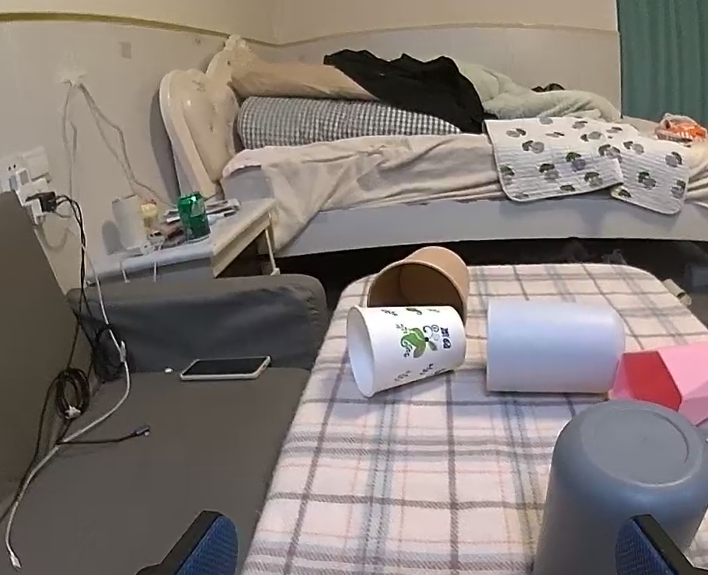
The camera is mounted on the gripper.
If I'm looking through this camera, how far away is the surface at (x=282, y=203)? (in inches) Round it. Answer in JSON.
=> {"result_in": 61}
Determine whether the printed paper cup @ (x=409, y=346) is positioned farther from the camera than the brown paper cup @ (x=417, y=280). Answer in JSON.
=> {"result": false}
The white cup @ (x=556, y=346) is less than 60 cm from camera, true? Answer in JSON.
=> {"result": true}
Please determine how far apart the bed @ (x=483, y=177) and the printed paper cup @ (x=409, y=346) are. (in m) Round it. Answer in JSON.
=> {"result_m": 1.22}
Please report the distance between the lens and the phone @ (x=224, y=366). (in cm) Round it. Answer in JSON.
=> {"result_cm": 85}
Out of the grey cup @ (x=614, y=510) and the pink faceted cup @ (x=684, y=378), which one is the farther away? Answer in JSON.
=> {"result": "pink faceted cup"}
